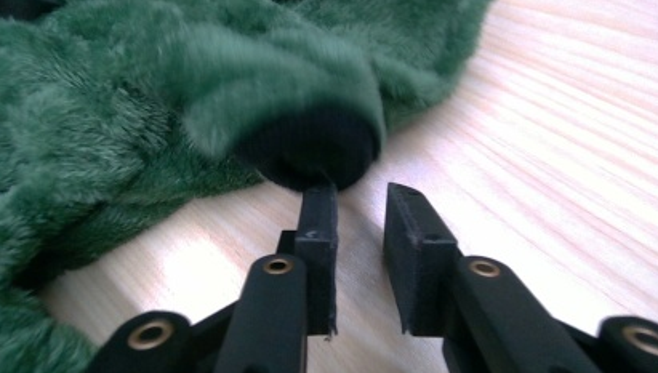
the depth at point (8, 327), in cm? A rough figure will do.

About 10 centimeters.

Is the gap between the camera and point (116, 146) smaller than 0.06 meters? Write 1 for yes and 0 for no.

0

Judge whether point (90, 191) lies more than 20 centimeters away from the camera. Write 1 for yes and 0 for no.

0

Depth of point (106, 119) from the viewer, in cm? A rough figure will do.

About 11 centimeters.

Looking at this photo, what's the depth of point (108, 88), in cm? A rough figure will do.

About 10 centimeters.

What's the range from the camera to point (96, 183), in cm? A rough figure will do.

About 11 centimeters.

